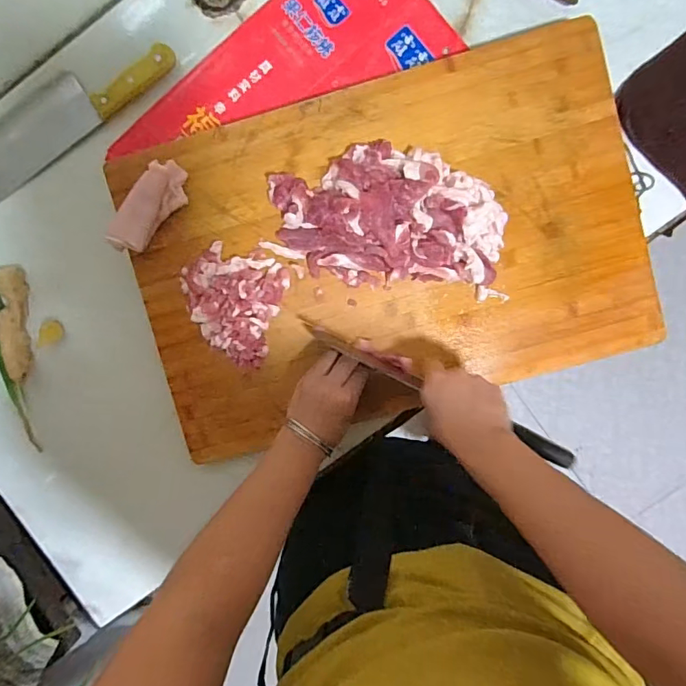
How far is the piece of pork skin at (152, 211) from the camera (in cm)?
54.2
